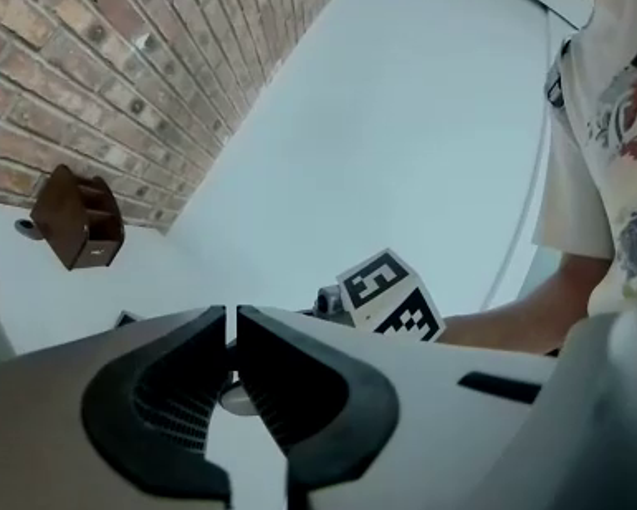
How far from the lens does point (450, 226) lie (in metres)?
0.863

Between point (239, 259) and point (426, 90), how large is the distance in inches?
36.84

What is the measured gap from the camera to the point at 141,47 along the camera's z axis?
0.272 m

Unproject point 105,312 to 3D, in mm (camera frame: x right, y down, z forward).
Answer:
(-294, 103, 283)

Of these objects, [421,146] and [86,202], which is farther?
[421,146]

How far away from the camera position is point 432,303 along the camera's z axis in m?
0.214

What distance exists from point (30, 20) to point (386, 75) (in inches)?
41.70

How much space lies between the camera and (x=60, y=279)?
244 mm

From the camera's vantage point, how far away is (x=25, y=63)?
4.52 inches

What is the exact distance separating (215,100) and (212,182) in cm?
30.8

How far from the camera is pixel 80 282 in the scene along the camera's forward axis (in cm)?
27.6

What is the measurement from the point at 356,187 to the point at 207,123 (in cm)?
52.9

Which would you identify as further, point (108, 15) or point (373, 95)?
point (373, 95)

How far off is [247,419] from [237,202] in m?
0.643

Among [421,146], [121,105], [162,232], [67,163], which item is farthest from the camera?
[421,146]

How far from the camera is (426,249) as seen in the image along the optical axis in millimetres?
862

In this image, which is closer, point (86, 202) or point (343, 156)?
point (86, 202)

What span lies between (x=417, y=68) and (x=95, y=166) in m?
1.141

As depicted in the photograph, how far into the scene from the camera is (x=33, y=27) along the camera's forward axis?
3.61 inches

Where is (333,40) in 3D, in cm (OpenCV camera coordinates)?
(12.3, -84.1, 80.5)

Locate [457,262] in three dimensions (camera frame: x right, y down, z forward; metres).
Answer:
(0.468, 0.040, 0.869)

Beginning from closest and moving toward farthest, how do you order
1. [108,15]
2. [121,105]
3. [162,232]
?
[108,15] → [121,105] → [162,232]

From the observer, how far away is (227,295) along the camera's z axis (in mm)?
829
